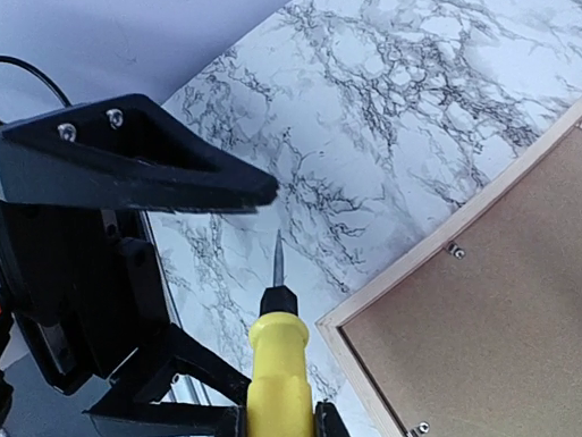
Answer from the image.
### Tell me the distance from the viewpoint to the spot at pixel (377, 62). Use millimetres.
443mm

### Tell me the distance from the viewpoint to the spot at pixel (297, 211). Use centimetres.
40.7cm

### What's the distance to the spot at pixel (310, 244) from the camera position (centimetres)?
38.5cm

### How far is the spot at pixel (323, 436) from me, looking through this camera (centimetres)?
7.3cm

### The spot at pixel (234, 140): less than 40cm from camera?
nope

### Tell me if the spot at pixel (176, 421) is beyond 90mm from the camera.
yep

